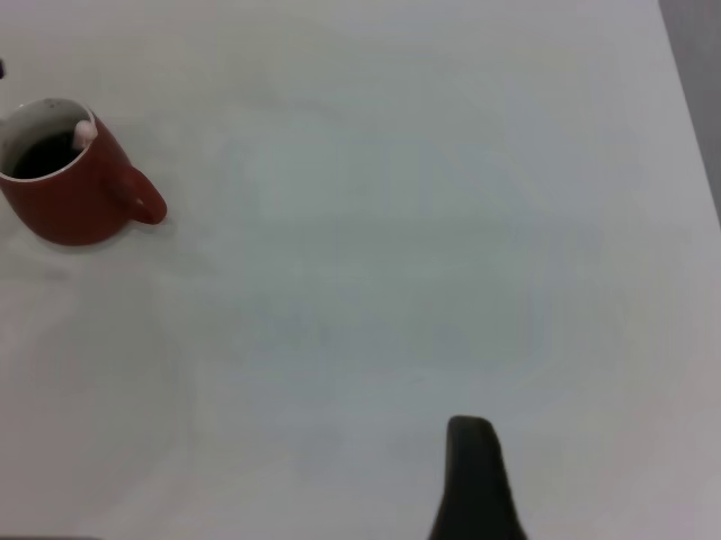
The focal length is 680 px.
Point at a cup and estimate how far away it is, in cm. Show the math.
Position in the image: (68, 208)
Opposite edges: (20, 219), (117, 142)
Apparent size = √((117 − 20)² + (219 − 142)²) = 124 px
Physical size ≈ 9.8 cm
Distance from the camera = focal length × physical size / apparent size = 680 × 9.8 / 124 = 53.7 cm
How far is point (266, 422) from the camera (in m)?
0.491
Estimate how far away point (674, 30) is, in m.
0.707
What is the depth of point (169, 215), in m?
0.580
